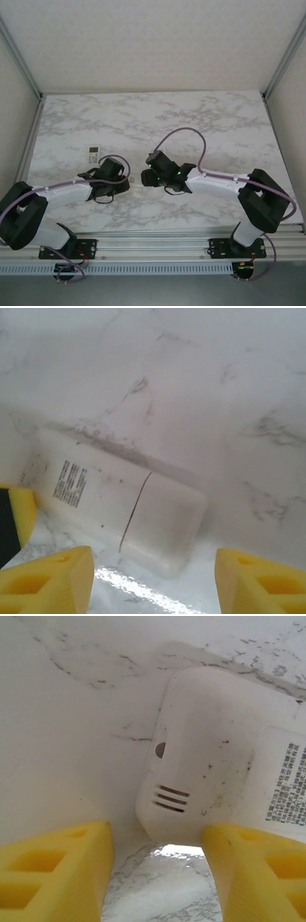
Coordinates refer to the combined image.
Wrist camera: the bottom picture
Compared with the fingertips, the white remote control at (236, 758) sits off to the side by 2 cm right.
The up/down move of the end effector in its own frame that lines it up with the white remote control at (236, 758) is 3 cm up.
